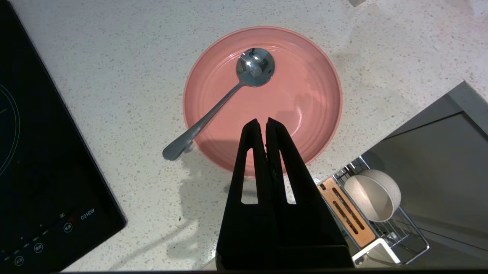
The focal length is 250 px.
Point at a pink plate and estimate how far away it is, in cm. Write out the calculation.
Pixel: (293, 79)
Endpoints: (183, 105), (340, 88)
Size in pixels = √((340 - 183)² + (105 - 88)²) = 158 px
Physical size ≈ 19.7 cm
Distance from the camera = focal length × physical size / size in pixels = 250 × 19.7 / 158 = 31.2 cm
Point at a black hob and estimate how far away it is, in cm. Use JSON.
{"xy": [37, 152], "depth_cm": 36.8}
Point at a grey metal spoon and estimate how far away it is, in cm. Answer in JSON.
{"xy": [217, 109], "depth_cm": 33.2}
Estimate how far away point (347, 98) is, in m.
0.319
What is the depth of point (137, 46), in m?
0.386
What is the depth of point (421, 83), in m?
0.308
